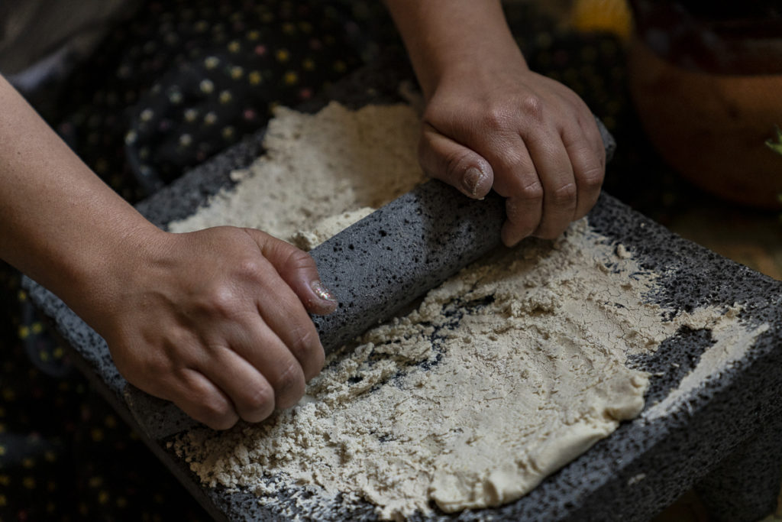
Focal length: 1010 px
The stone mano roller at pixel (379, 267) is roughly 49 millimetres across.
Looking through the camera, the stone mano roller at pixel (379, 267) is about 506 millimetres away.
